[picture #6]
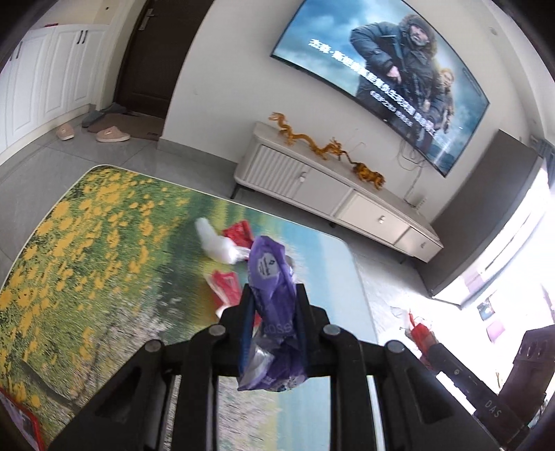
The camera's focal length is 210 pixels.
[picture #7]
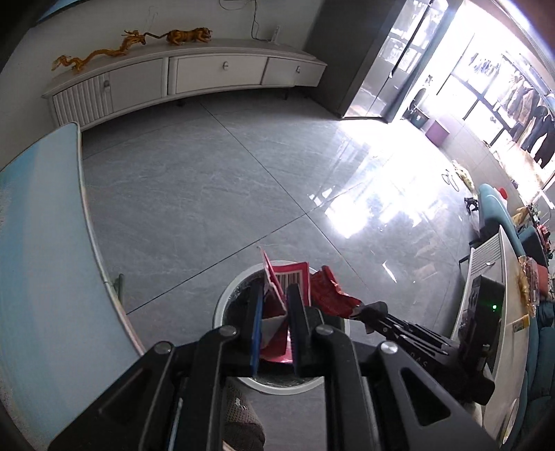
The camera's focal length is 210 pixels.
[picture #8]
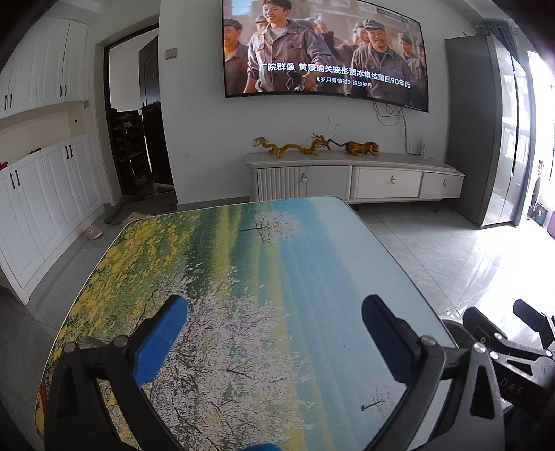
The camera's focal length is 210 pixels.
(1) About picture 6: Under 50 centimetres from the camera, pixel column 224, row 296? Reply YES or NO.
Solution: YES.
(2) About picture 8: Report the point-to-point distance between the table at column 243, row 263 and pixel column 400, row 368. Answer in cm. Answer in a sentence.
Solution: The straight-line distance between the table at column 243, row 263 and pixel column 400, row 368 is 29 centimetres.
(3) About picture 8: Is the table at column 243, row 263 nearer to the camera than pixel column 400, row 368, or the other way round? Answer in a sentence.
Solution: Out of pixel column 400, row 368 and the table at column 243, row 263, closest to the camera is pixel column 400, row 368.
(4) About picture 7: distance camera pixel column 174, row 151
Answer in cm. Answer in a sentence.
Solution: From where the picture was taken, pixel column 174, row 151 is about 83 centimetres away.
